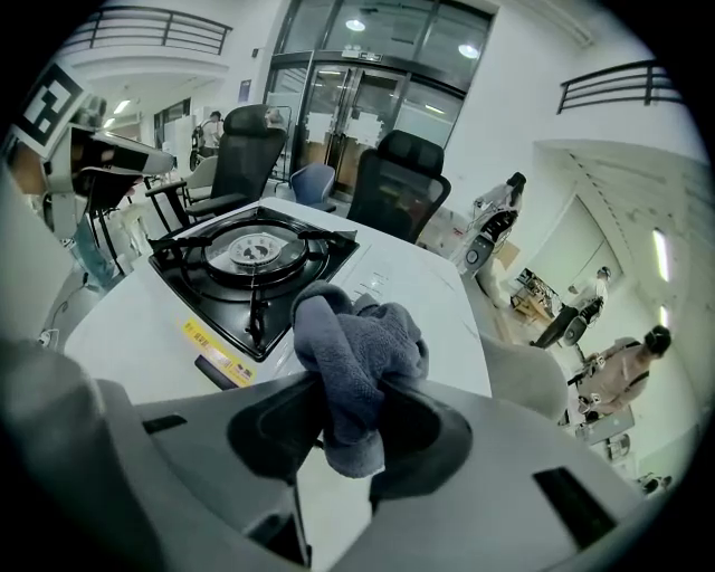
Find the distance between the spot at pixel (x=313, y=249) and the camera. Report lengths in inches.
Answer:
Approx. 8.4 inches
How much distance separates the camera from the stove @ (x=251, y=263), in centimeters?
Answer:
Approx. 17.2 centimeters
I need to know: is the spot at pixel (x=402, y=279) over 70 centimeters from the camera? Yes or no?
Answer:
No
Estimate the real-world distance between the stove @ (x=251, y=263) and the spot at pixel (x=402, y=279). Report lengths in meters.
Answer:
Approx. 0.303 meters
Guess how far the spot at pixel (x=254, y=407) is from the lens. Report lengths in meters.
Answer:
Approx. 0.054 meters
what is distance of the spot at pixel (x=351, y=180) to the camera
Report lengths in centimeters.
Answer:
Approx. 278.0 centimeters
